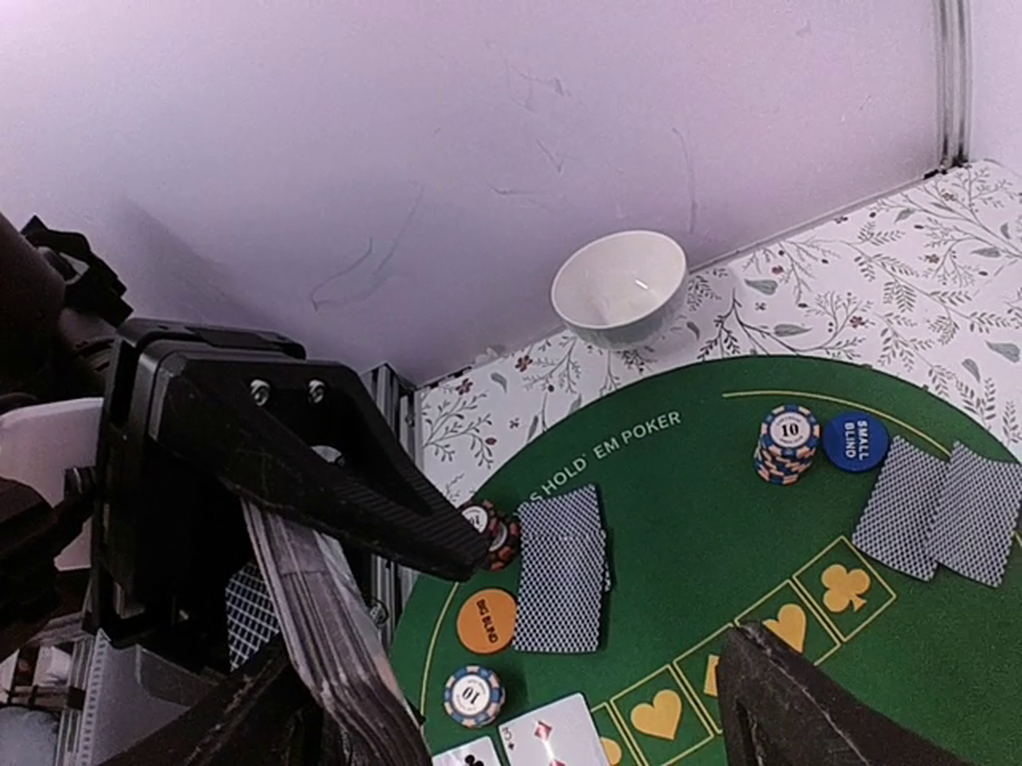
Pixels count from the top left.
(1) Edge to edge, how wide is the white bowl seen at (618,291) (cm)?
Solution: 11.3 centimeters.
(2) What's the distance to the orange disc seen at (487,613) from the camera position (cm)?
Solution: 36.0 centimeters.
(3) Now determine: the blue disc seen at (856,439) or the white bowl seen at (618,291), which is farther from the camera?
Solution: The white bowl.
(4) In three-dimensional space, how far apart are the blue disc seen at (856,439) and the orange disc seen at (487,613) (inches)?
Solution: 11.2 inches.
